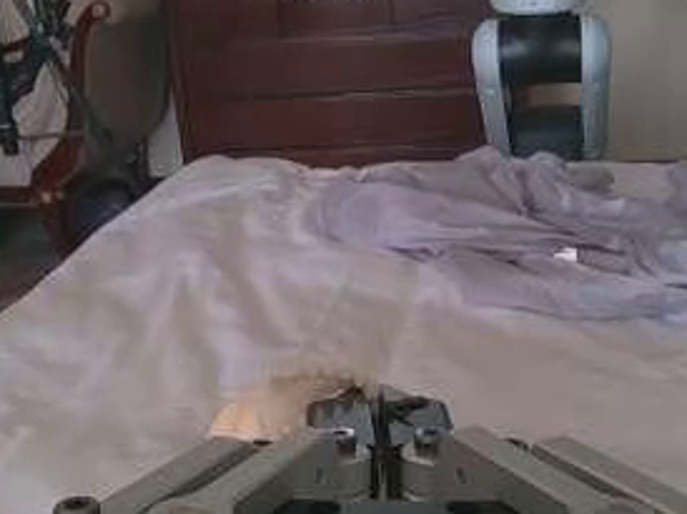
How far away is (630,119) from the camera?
136.48 inches

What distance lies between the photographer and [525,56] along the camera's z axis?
1.952 m

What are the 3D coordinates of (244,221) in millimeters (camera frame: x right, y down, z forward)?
(-145, -53, 1441)

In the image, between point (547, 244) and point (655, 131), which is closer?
point (547, 244)

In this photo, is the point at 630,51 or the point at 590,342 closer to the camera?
the point at 590,342

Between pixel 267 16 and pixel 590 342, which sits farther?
pixel 267 16

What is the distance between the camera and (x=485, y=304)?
1087 mm

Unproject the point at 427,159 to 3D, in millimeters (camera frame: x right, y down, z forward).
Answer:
(271, -320, 3177)

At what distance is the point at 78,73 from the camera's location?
2.933 metres

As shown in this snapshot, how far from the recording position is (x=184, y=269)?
1260 mm

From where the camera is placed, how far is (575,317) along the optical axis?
41.15 inches

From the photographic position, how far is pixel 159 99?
336.9 centimetres

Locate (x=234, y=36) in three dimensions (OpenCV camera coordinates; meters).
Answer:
(-0.352, -0.716, 3.134)

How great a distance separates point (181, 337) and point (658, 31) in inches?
107.98

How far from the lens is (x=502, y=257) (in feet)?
3.731

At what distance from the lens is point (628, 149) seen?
351.3cm

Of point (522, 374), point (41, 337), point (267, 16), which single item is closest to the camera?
point (522, 374)

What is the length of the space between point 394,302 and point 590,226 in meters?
0.266

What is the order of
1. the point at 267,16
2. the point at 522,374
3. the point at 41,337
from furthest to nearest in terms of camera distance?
1. the point at 267,16
2. the point at 41,337
3. the point at 522,374

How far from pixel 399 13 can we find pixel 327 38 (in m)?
0.244

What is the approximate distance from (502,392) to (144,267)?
0.569 m

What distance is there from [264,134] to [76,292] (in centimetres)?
206.3

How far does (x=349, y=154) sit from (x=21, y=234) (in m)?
1.254
